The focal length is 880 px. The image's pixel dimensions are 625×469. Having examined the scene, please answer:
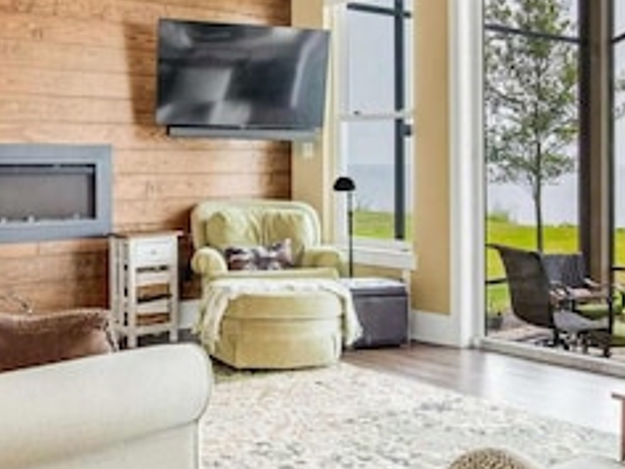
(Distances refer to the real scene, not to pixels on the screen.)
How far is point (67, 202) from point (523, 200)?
2906 mm

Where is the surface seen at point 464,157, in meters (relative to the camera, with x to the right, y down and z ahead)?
(0.98, -0.51, 5.66)

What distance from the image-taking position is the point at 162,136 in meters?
6.09

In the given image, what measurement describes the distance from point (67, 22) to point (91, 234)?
139 centimetres

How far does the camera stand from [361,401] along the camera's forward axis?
4426 mm

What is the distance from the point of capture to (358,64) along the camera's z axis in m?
6.46

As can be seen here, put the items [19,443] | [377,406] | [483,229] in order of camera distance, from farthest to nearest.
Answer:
[483,229]
[377,406]
[19,443]

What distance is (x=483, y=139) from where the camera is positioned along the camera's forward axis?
5.69 m

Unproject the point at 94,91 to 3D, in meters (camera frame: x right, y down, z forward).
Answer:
(-1.45, -0.96, 5.74)

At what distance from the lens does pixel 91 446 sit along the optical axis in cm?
214

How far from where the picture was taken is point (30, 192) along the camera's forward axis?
5.52 meters

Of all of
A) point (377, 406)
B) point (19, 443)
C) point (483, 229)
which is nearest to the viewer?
point (19, 443)

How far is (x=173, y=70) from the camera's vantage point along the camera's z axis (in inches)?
232

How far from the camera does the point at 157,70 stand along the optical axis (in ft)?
19.3

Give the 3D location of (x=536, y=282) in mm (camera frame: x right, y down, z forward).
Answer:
(1279, 259, 5110)

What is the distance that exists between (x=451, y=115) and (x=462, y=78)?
0.25 m

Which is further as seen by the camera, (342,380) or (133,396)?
(342,380)

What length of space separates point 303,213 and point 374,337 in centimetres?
110

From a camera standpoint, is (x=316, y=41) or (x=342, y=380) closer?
(x=342, y=380)

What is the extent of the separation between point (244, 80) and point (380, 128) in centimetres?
103

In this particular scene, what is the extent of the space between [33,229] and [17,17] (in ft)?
4.37

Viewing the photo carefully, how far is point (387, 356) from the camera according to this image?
18.1 ft
